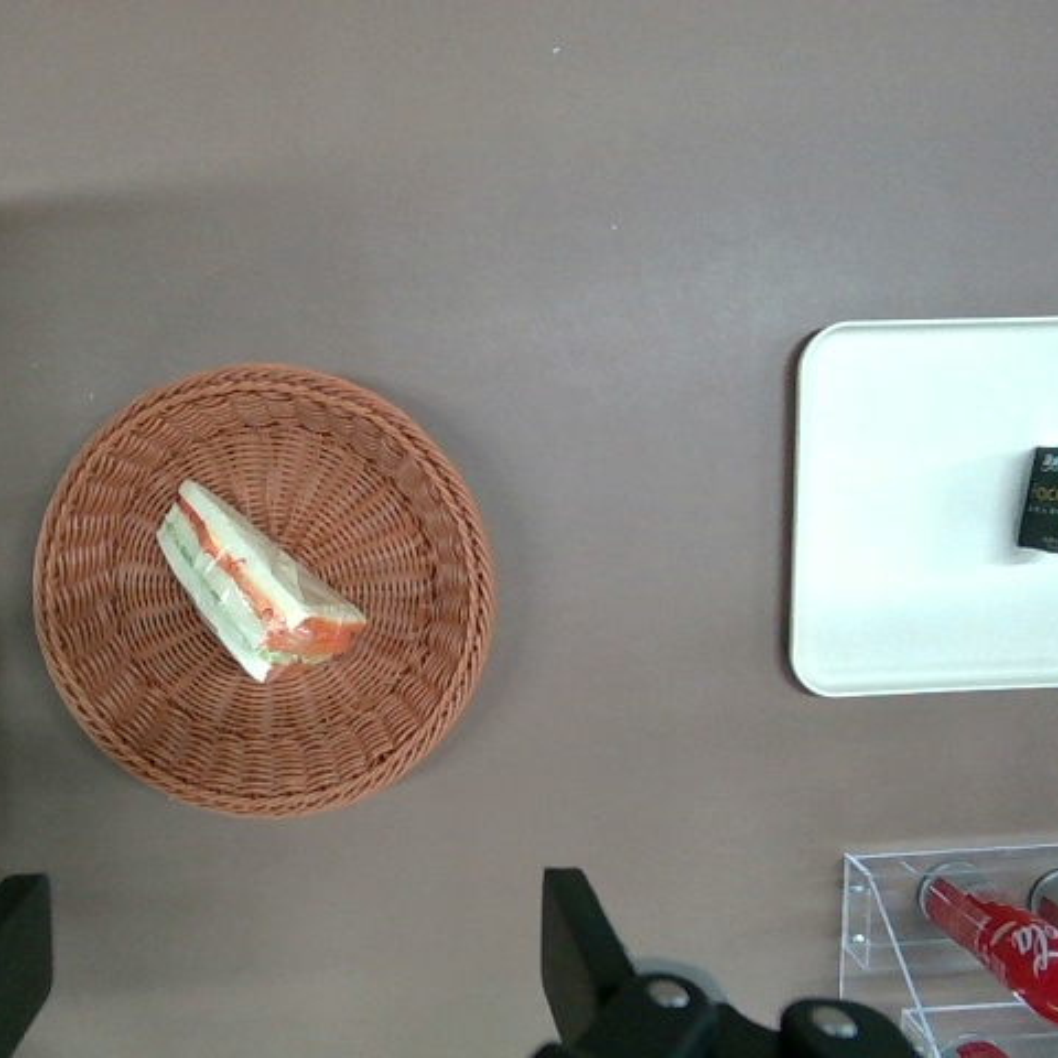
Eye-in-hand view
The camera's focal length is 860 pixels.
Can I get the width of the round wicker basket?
Roughly 29.0 centimeters.
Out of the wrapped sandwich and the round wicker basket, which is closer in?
The wrapped sandwich.
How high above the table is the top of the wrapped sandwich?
Roughly 12.8 centimeters.
